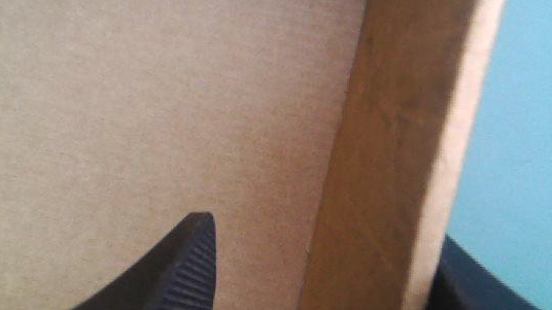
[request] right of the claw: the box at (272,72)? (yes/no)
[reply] no
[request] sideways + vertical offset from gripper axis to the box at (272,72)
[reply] left: 12 millimetres, up: 22 millimetres
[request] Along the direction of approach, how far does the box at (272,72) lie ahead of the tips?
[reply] 77 millimetres
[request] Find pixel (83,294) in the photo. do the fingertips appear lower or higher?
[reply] higher
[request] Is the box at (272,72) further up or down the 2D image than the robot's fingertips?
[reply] up
